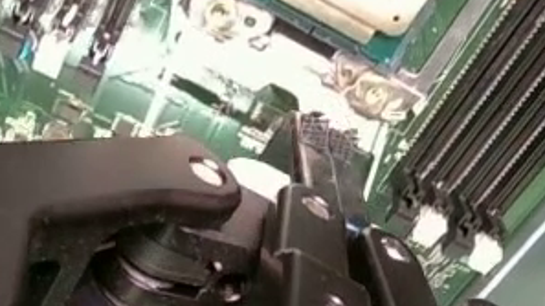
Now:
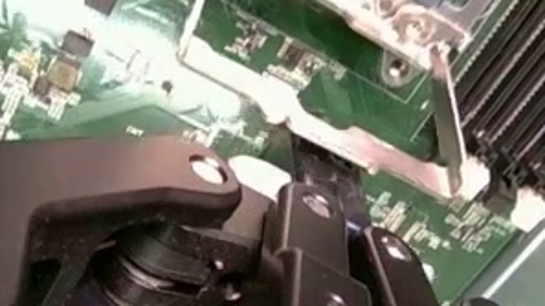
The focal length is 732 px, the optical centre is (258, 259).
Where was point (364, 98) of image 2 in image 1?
hidden
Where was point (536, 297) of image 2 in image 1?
out of view
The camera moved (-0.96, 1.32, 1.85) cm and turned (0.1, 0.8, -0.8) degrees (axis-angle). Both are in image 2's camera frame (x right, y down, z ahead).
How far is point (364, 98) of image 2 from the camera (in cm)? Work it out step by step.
In image 1: hidden, so can't triangulate
Estimated depth: about 19.7 cm
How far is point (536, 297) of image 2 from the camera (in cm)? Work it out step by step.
In image 1: out of view, so can't triangulate
Estimated depth: about 20.6 cm
